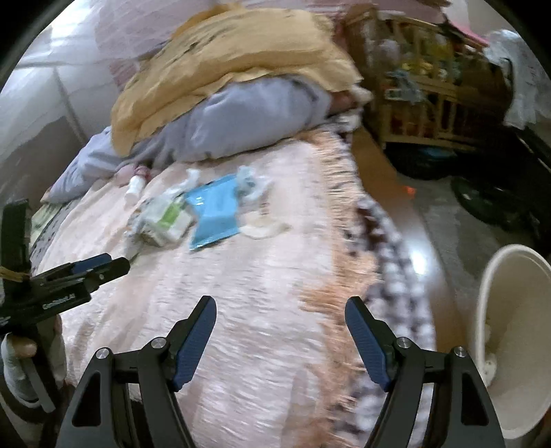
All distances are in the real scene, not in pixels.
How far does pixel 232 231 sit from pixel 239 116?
20.0cm

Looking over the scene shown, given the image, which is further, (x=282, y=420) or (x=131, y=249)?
(x=131, y=249)

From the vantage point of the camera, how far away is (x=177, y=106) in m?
0.370

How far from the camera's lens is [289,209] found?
26.8 cm

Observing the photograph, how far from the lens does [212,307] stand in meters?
0.110

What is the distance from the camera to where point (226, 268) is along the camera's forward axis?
0.240 meters

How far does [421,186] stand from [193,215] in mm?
1039

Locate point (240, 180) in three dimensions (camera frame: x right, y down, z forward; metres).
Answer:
(-0.053, -0.093, 0.299)

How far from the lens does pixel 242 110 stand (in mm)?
300

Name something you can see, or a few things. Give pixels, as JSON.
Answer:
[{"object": "cream bin", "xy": [509, 331]}]

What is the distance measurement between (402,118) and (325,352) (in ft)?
3.256

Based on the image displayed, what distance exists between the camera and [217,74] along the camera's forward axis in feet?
1.001

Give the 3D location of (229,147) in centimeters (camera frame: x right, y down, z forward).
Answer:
(-8.6, -17.4, 34.9)

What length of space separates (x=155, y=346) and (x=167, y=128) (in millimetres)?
481

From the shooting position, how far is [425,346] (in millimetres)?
127

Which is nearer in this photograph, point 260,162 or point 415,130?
point 260,162

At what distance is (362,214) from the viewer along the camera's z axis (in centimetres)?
22.6

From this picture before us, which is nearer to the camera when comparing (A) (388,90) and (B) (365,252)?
(B) (365,252)
